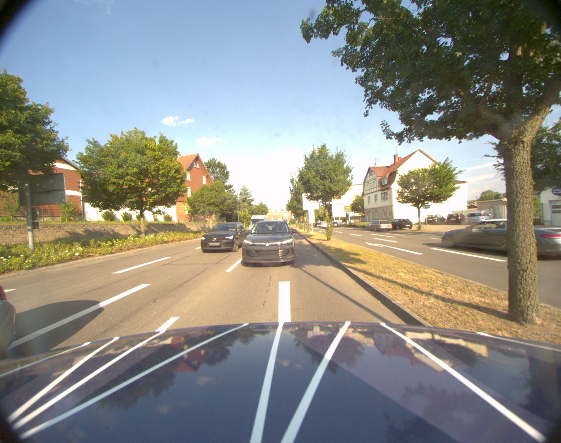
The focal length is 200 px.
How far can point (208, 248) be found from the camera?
9.98 metres

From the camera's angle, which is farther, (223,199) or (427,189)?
(223,199)

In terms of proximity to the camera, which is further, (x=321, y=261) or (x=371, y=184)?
(x=371, y=184)

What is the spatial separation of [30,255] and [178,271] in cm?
670

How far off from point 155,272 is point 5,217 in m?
19.8

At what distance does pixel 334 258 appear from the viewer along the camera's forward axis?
7.84 m

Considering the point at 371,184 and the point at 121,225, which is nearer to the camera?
the point at 121,225

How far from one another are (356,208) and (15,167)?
52.5 meters

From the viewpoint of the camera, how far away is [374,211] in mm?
39070

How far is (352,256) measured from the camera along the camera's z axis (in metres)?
8.32

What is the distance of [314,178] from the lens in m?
11.7

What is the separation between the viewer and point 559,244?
19.0 ft

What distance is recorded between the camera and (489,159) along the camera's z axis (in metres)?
12.8

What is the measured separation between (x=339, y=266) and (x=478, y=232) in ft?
23.7

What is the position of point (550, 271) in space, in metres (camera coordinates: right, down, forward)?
(7.78, 1.37, 5.70)

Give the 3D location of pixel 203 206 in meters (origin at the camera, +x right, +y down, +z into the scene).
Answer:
(-9.31, -2.09, 23.66)

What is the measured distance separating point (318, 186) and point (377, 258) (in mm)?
5315

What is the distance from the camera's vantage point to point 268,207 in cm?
5011

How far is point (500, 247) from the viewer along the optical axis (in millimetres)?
7348

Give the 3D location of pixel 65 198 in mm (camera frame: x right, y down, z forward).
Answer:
(-9965, -1148, 9066)

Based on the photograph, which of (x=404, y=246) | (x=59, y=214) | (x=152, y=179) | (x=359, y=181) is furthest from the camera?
(x=359, y=181)

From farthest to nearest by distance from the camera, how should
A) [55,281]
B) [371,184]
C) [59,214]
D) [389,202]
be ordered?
1. [371,184]
2. [389,202]
3. [59,214]
4. [55,281]

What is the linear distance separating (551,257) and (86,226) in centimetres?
2866
